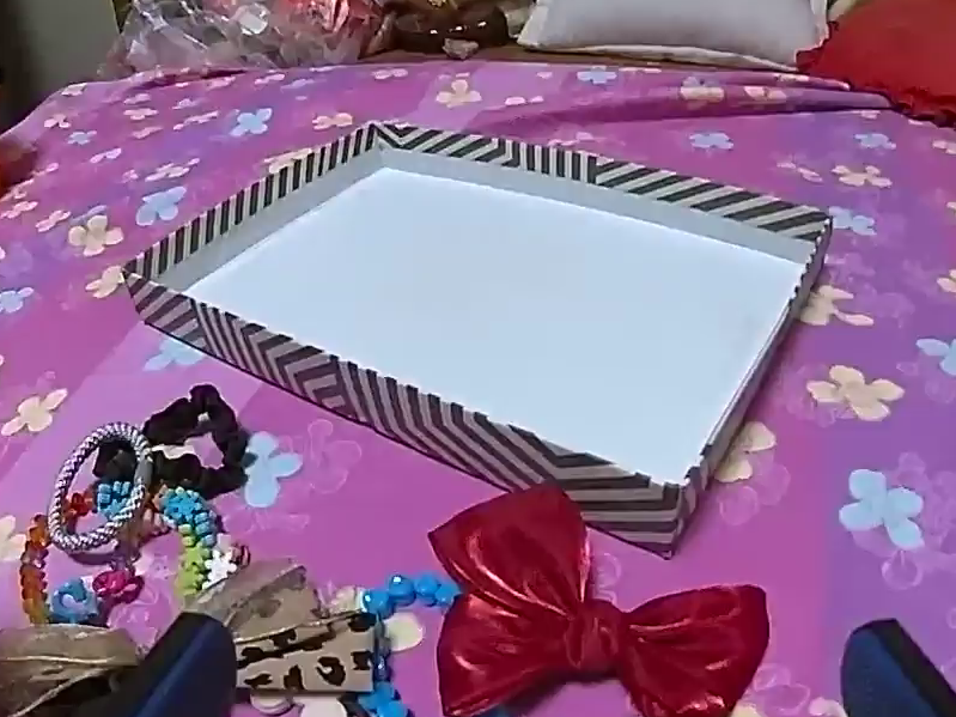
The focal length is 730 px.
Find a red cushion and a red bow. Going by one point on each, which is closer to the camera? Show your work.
Red cushion: pixel (948, 49), depth ≈ 61.7 cm
Red bow: pixel (529, 621), depth ≈ 21.1 cm
Compare the depths: 21.1 < 61.7
Closer to the camera: red bow
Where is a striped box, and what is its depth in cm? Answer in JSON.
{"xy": [622, 503], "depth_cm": 24.0}
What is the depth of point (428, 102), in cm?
63.1
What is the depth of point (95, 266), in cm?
44.7
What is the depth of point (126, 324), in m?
0.385
